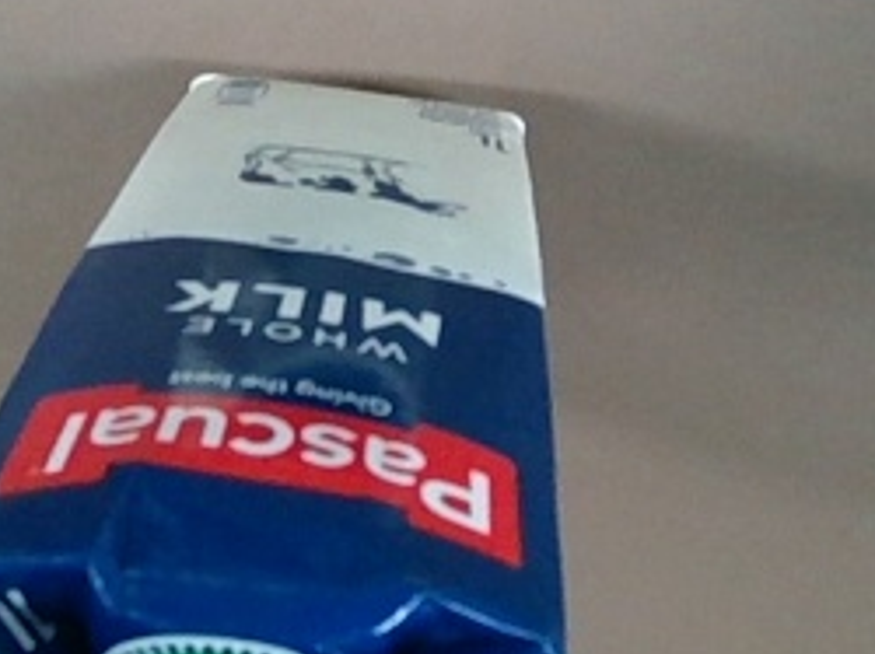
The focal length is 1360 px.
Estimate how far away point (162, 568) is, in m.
0.13
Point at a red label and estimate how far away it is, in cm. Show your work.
Pixel: (435, 477)
Endpoints: (23, 433), (515, 500)
Span in pixels = √((515 - 23)² + (500 - 433)²) = 497 px
Physical span ≈ 5.4 cm
Distance = focal length × physical span / span in pixels = 1360 × 5.4 / 497 = 14.8 cm
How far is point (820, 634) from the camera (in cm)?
39.0
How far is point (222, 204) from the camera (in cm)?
21.1
